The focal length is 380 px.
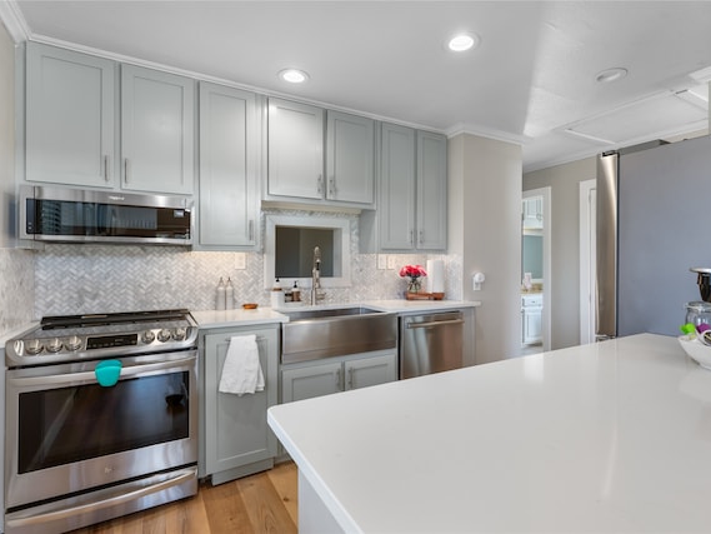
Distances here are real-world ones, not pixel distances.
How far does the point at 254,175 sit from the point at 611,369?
2.22 metres

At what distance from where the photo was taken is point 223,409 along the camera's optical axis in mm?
2159

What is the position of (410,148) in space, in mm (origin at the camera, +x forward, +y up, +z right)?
(3161, 999, 465)

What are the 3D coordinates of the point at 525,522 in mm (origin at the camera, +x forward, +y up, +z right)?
(489, -334, 223)

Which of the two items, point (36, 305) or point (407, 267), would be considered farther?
point (407, 267)

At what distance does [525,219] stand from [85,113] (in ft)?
16.3

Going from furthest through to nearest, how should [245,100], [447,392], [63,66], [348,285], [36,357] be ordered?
[348,285] > [245,100] > [63,66] > [36,357] > [447,392]

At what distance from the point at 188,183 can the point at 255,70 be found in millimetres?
794

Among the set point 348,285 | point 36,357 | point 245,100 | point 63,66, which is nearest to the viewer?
point 36,357

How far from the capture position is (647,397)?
36.7 inches

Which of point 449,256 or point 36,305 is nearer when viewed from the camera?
point 36,305

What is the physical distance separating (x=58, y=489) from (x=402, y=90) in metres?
2.89

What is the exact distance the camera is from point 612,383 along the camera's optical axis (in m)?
1.04

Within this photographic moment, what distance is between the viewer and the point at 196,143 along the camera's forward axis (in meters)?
2.37

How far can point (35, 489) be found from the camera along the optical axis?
1710 millimetres

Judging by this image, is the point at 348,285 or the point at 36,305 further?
the point at 348,285

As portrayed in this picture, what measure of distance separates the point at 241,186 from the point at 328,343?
1.17 meters

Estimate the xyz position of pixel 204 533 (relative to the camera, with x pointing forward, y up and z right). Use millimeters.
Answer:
(1788, -1247, -707)

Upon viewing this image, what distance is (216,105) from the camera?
2412 millimetres

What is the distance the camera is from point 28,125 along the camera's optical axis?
6.37 feet

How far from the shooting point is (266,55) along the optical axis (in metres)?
2.13

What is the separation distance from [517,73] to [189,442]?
2861mm

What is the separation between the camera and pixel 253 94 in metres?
2.52
